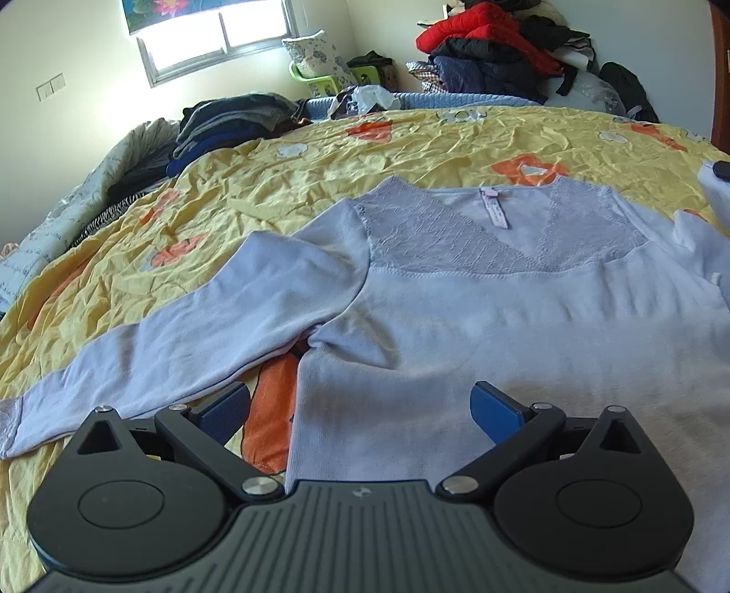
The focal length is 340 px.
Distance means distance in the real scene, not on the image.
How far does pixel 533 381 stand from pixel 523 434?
0.10 meters

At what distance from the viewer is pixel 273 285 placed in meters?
0.25

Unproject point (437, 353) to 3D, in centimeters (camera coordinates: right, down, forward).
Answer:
(4.3, 2.8, 18.7)

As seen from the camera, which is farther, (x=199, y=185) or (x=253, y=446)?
(x=199, y=185)

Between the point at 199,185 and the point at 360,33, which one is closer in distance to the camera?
the point at 199,185

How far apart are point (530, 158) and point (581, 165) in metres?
0.07

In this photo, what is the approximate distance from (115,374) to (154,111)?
6.684 ft

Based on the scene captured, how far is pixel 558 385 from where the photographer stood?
0.500 feet

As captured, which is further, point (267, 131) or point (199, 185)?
point (267, 131)

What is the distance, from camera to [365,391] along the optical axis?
0.17 metres

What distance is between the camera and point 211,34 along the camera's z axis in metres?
1.52

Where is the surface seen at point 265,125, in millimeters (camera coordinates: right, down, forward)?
(-205, -382, 642)

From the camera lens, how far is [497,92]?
1195mm

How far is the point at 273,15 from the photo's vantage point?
1.72 m

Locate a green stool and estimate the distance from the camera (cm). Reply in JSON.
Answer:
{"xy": [320, 82], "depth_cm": 176.0}

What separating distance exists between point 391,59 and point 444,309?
2.72 meters

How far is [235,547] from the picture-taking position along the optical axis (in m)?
0.04

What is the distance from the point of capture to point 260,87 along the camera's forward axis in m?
1.91

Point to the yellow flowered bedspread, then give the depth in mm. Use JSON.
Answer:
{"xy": [320, 169], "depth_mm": 445}
